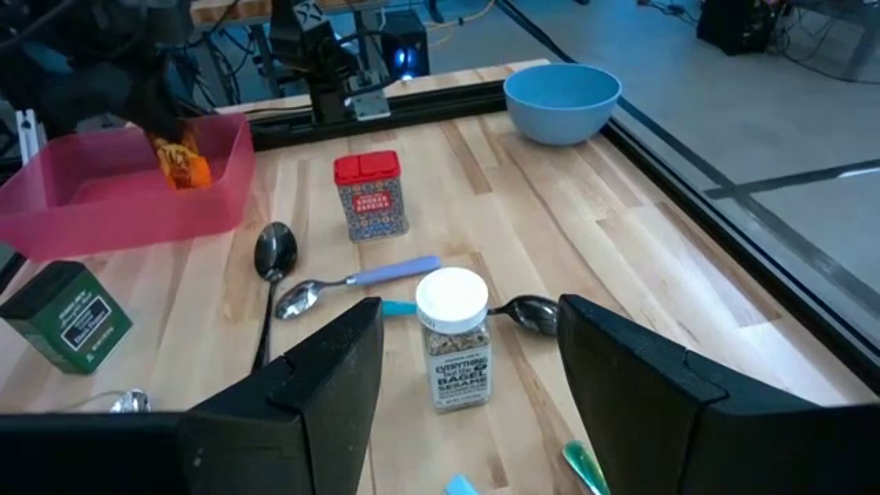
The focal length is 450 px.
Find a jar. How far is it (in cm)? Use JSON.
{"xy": [454, 290], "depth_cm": 27.9}
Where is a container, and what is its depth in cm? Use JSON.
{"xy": [365, 172], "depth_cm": 44.1}
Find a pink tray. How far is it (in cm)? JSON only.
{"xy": [99, 176], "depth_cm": 61.2}
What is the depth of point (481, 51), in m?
3.220
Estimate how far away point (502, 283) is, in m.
0.426
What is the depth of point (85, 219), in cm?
46.4
